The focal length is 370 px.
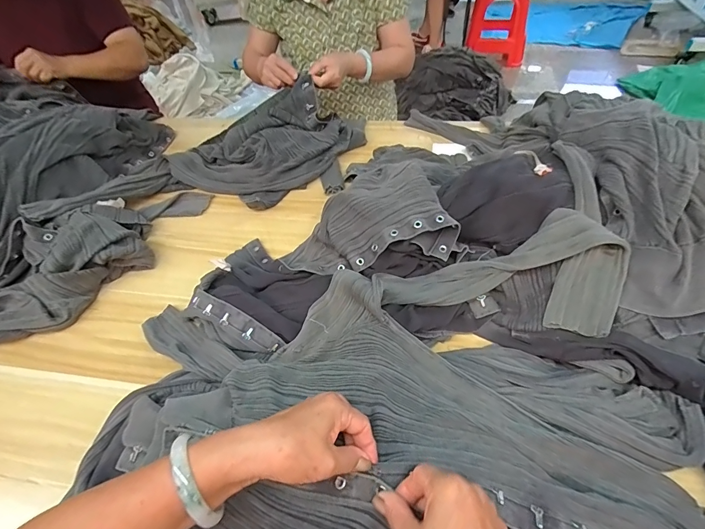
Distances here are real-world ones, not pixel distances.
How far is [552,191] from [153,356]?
587mm

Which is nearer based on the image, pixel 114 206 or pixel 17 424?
pixel 17 424

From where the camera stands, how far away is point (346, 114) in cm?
100.7

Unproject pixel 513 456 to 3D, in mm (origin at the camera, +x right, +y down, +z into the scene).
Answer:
(156, 185, 354)

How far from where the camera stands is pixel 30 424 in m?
0.465

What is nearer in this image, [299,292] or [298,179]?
[299,292]

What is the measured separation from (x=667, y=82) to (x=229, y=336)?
2.669m

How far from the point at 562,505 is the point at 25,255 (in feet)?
2.569

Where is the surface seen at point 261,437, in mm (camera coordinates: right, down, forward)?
(-70, 134, 284)

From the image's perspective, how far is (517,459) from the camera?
35.2 centimetres

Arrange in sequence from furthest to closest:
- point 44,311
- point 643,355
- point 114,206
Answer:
point 114,206
point 44,311
point 643,355

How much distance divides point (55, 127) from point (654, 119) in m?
0.976

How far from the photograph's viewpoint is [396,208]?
50.8cm

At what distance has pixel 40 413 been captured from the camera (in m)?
0.472

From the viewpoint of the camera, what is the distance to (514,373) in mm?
440

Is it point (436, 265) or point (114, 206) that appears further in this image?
point (114, 206)

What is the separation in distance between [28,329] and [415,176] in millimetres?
605

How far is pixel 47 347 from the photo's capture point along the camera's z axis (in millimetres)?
543

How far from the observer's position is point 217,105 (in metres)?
2.286

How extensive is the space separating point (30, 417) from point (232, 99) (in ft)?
7.537

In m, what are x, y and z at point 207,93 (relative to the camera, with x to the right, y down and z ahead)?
(-0.902, -1.063, 2.278)

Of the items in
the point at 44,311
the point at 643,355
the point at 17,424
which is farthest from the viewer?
the point at 44,311

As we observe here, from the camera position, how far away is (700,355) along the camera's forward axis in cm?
42.6
